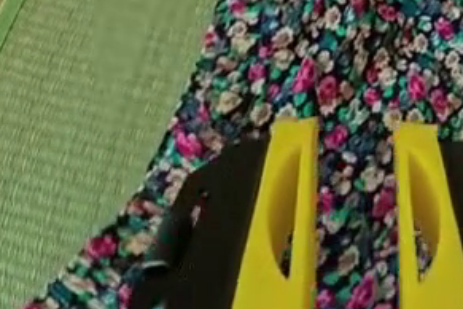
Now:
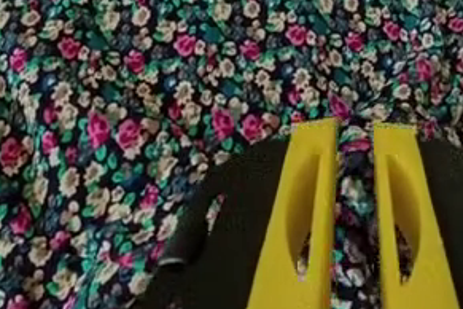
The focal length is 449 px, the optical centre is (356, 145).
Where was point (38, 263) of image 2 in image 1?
hidden
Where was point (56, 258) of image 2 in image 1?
out of view
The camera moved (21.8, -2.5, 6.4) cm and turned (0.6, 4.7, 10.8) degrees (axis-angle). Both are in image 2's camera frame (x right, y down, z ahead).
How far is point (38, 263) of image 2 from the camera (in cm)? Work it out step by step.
In image 1: hidden, so can't triangulate
Depth by eye ≈ 21.6 cm
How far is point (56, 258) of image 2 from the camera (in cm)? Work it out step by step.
In image 1: out of view, so can't triangulate
Depth by eye ≈ 22.1 cm
